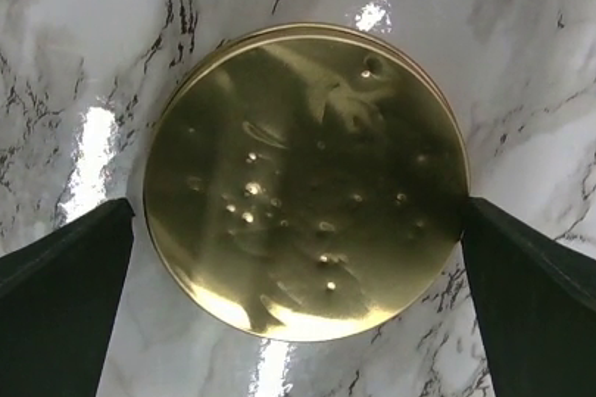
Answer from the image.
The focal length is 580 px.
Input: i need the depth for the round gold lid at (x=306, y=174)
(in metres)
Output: Approximately 0.147 metres.
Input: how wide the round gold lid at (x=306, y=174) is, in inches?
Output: 3.3 inches
